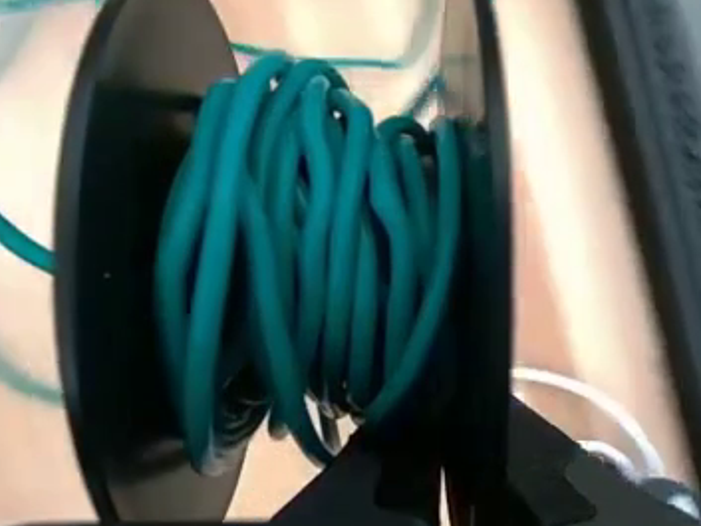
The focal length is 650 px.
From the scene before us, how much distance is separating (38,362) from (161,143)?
13.9 cm

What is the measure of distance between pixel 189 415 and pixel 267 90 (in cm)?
4.5

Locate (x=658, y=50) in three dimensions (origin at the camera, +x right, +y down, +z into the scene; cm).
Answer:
(14.3, -9.9, 29.3)

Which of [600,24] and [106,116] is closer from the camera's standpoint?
[106,116]

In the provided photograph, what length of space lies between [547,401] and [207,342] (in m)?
0.22

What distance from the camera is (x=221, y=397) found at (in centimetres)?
8.8

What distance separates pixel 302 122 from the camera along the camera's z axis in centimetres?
8.7

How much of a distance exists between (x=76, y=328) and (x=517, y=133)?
0.24m

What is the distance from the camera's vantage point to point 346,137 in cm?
8.8

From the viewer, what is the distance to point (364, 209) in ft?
0.28

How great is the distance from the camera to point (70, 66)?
212mm

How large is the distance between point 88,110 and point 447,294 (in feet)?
0.15

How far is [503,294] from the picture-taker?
66 mm

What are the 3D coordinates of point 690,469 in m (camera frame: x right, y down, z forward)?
(0.165, 0.101, 0.300)

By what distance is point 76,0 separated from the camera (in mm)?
214

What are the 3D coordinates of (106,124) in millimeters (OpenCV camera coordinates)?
(-29, -16, 77)

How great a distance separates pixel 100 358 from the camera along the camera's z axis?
7.6cm

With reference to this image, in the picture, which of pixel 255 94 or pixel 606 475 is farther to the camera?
pixel 255 94

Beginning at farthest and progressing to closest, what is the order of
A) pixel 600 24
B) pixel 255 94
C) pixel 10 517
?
pixel 600 24
pixel 10 517
pixel 255 94

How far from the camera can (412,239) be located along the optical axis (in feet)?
0.27

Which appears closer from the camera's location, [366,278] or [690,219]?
[366,278]

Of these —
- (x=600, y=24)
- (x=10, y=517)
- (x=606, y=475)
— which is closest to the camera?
(x=606, y=475)

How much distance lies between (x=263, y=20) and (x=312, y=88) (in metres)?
0.16
